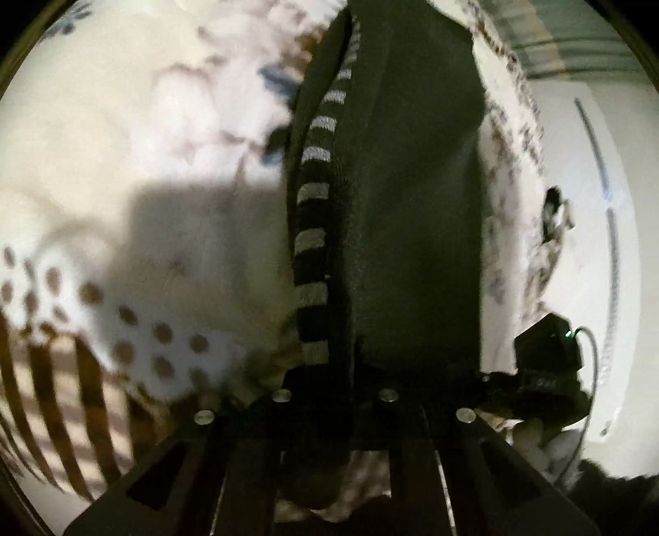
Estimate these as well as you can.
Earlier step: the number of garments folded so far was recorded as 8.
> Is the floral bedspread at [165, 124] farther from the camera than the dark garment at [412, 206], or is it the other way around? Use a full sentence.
Of the pair the floral bedspread at [165, 124] and the dark garment at [412, 206], the one farther out is the dark garment.
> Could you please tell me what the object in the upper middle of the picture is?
It is a dark piece of fabric, likely a garment, with a striped edge.
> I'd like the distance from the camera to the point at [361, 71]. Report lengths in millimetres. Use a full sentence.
From the viewpoint of this photo, the point at [361, 71] is 142 millimeters away.
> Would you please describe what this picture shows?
A wide-angle view shows a dark cloth with a striped edge lying on light, floral-patterned bedding, with black gripper parts in the foreground.
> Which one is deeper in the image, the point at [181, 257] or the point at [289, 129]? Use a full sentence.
Comparing how far the point at [289, 129] and the point at [181, 257] are from the camera, the farther is the point at [289, 129].
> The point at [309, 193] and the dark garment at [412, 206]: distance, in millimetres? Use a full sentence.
From the point at [309, 193] to the dark garment at [412, 206] it is 104 millimeters.
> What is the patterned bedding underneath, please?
The patterned bedding is underneath a dark piece of cloth.
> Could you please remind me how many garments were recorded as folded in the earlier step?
8 garments
